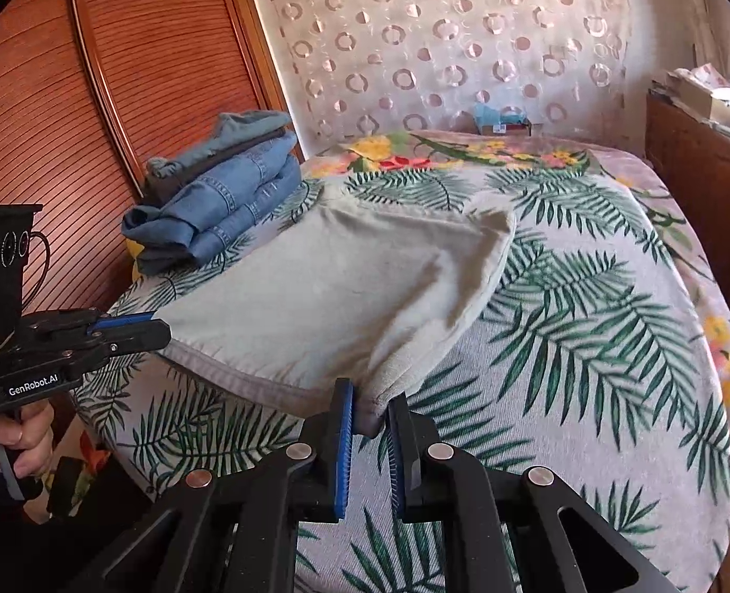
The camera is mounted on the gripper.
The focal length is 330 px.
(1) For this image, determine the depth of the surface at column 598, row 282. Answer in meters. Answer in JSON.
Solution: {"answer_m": 0.216}
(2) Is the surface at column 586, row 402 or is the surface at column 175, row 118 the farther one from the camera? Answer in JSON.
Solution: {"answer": "surface at column 175, row 118"}
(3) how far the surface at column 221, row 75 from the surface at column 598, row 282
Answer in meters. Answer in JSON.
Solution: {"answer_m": 1.344}
